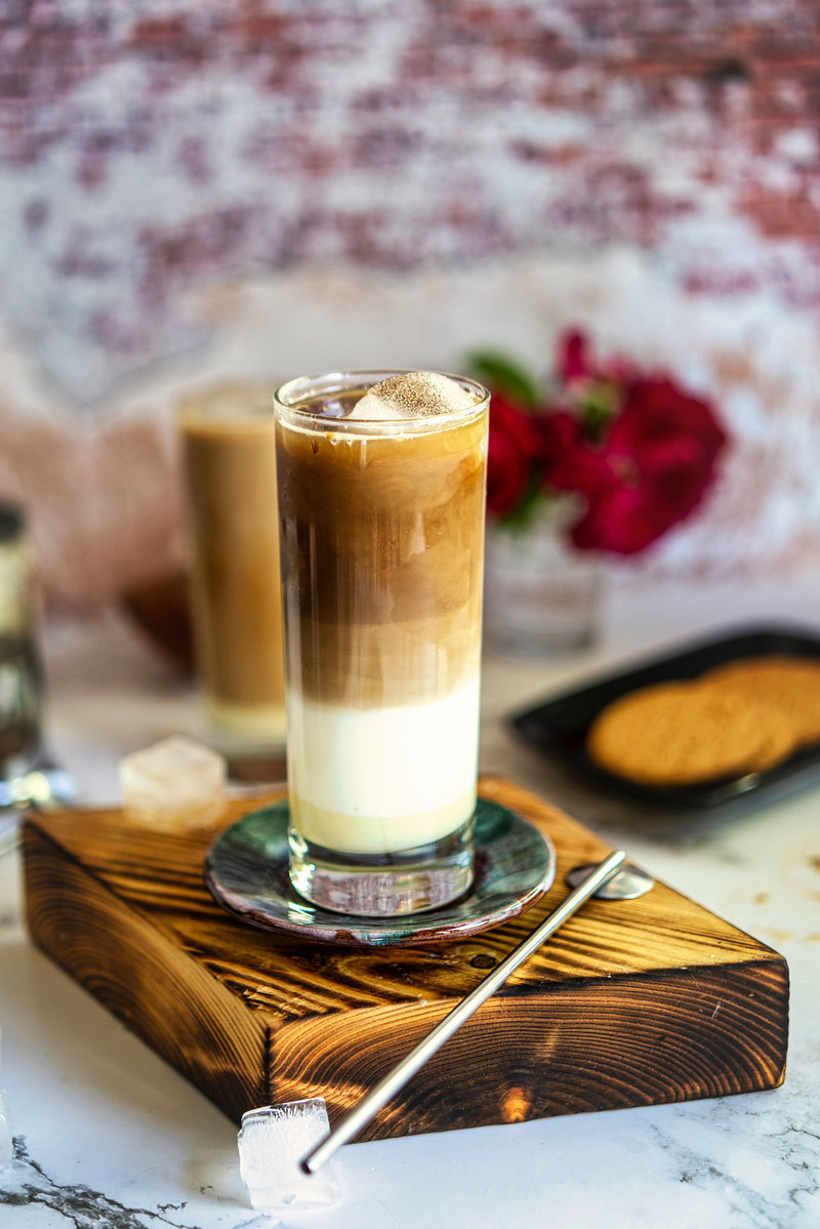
The physical width of the glass vase comes out to 2.1 inches.
The physical width of the coffee drink at (x=380, y=616) comes out to 2.2 inches.
The longest measurement of the round cookie at (x=686, y=734) is around 3.0 inches.
The actual length of the second glass in background at (x=236, y=564) is close to 5.8 inches.
At its longest, the coffee drink at (x=380, y=616) measures roughly 6.0 inches.
For the glass vase versus the metal straw at (x=456, y=1019), closer to the camera is the metal straw.
Taking its longest dimension, the ceramic saucer at (x=289, y=913) measures about 4.1 inches.
Comparing the ceramic saucer at (x=289, y=913) with the round cookie at (x=686, y=734), the nearer to the camera is the ceramic saucer.
